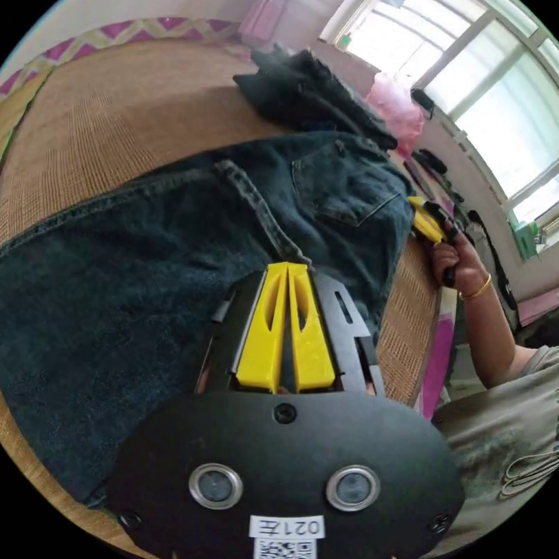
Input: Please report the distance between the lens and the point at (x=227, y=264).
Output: ~31 cm
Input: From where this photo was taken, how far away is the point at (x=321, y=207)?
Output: ~44 cm
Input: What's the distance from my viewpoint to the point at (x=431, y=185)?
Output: ~125 cm
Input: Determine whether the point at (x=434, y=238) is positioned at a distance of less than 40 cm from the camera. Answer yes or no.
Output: no
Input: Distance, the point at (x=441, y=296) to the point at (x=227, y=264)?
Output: ~79 cm
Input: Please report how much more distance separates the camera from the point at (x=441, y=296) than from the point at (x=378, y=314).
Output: ~22 cm
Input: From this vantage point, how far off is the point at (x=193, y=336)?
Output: ~25 cm
